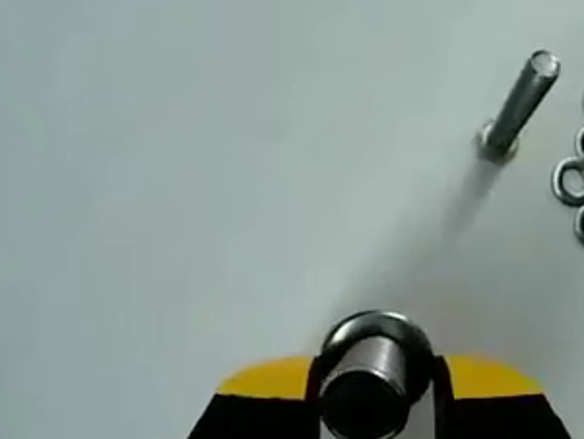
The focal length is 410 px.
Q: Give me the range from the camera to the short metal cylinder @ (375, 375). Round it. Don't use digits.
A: Eight centimetres
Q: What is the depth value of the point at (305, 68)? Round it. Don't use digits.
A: Seventeen centimetres
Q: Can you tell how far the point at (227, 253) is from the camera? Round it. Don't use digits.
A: Sixteen centimetres
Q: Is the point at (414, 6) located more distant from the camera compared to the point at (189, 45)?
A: No
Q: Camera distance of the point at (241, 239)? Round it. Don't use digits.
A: Sixteen centimetres
